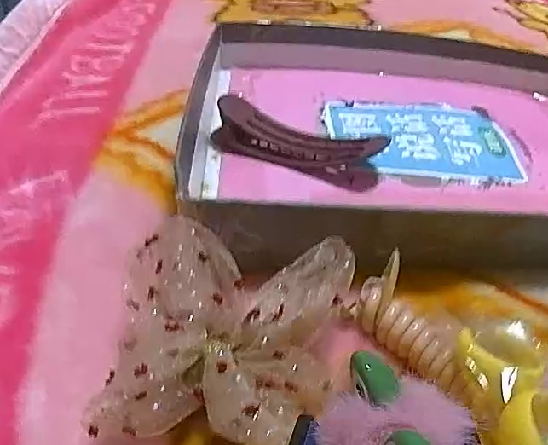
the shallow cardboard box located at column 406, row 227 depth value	221 mm.
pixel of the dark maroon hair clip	column 297, row 142
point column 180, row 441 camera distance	170 mm.
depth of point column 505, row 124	356 mm.
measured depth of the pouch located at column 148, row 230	No pouch visible.
